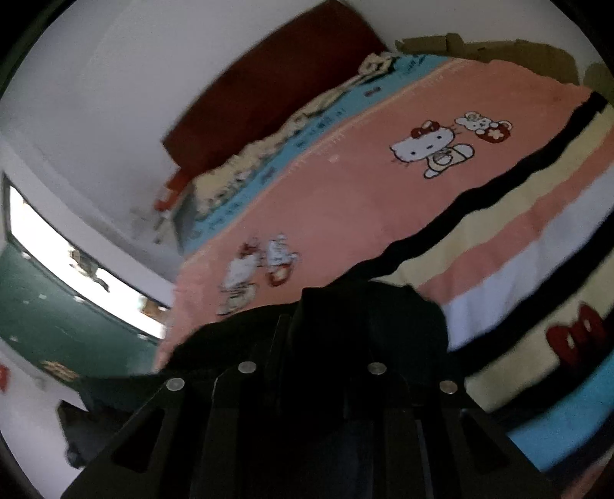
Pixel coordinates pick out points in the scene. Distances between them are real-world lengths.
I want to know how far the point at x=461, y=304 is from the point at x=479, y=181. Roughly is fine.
201 mm or so.
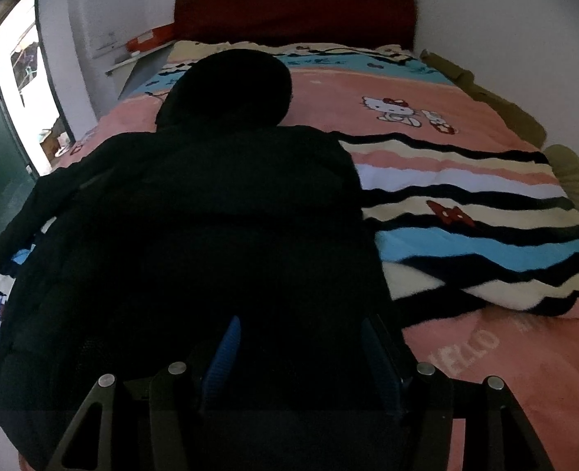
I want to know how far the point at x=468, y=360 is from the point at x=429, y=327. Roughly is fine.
49 mm or so.
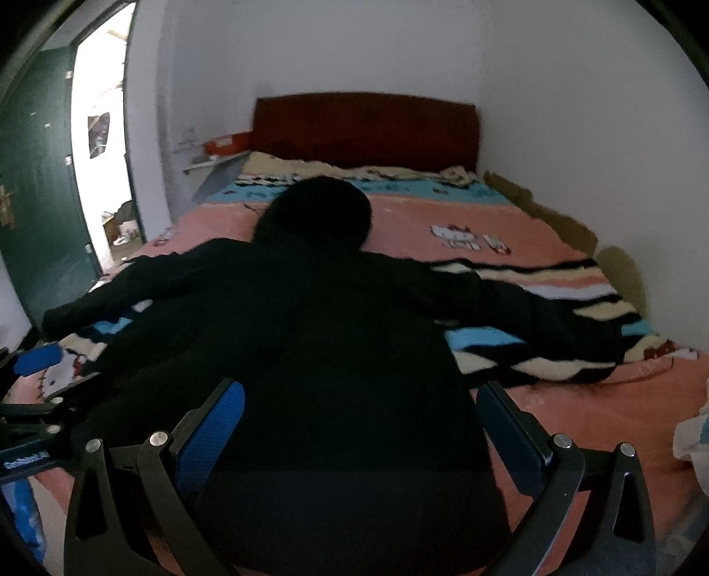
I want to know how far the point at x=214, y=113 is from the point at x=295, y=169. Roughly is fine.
780 mm or so.
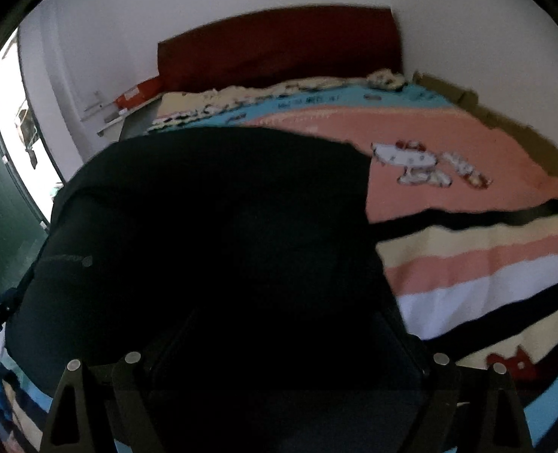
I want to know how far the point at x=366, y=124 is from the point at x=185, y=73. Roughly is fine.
1158 mm or so.
